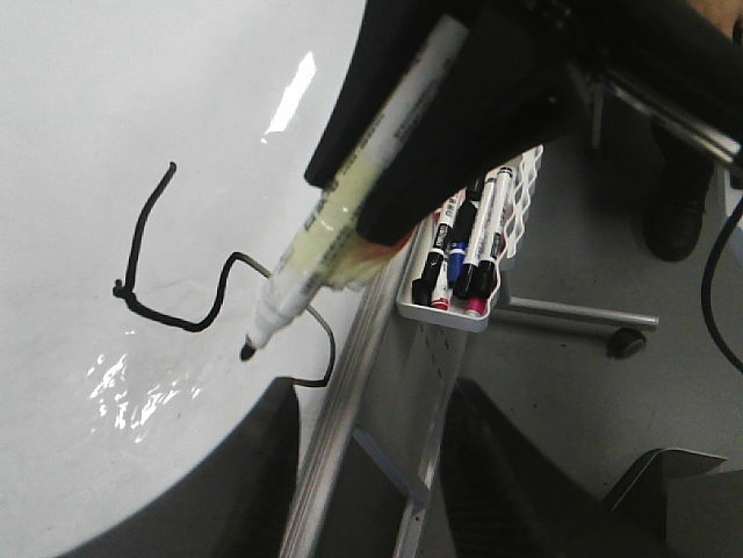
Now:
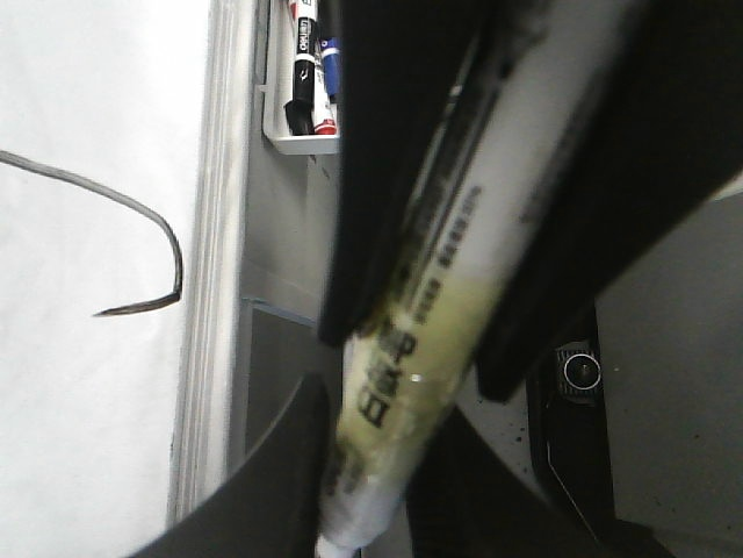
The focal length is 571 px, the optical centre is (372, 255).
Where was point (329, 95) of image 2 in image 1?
[448, 281]
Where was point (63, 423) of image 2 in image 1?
hidden
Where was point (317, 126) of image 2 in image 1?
[434, 301]
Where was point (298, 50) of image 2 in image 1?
[434, 245]
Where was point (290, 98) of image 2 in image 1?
[419, 276]
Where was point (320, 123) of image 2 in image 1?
[437, 300]
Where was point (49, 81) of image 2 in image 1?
[294, 233]
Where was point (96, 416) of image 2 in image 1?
hidden
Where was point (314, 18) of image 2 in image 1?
[451, 225]
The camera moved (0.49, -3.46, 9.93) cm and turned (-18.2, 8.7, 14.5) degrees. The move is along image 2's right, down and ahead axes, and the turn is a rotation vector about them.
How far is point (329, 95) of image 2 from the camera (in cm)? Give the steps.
Match in image 1: (448, 281)
Lens distortion: small
Corrected for the turn = (448, 281) rotated by (18.2, -8.7, -14.5) degrees = (343, 88)
Shift in x = 343 - 329 = 14 px
Pixels from centre = 343 - 372 = -29 px
Depth = (focal length × move right - pixels from centre × move ahead) / shift = (571 × 0.49 - (-29) × 9.93) / 14 = (279.79 - (-287.97)) / 14 = 567.76 / 14 = 40.6 cm
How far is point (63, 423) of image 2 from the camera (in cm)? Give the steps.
Match in image 1: hidden, so can't triangulate
Depth by eye ≈ 18.6 cm
